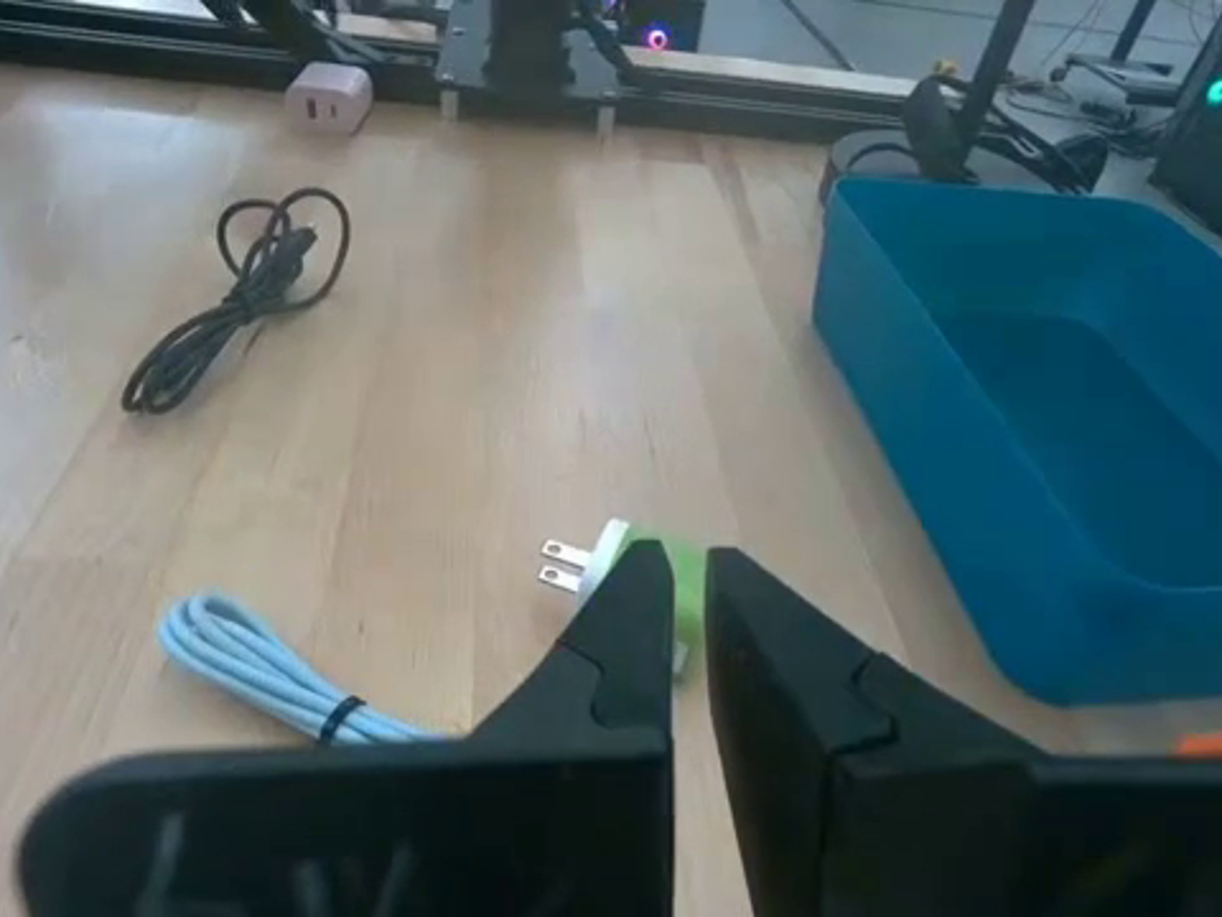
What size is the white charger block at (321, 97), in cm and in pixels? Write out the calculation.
Actual size ≈ 5.0 cm
Endpoints: (286, 94), (369, 102)
Size in pixels = sqrt((369 - 286)^2 + (102 - 94)^2) = 83 px
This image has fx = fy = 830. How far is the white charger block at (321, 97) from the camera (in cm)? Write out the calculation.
Distance from the camera = focal length * actual size / size in pixels = 830 * 5.0 / 83 = 50.0 cm
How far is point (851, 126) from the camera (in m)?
0.612
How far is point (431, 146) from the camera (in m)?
0.518
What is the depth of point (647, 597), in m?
0.085
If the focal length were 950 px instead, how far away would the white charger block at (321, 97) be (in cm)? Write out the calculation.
Distance from the camera = focal length * actual size / size in pixels = 950 * 5.0 / 83 = 57.2 cm
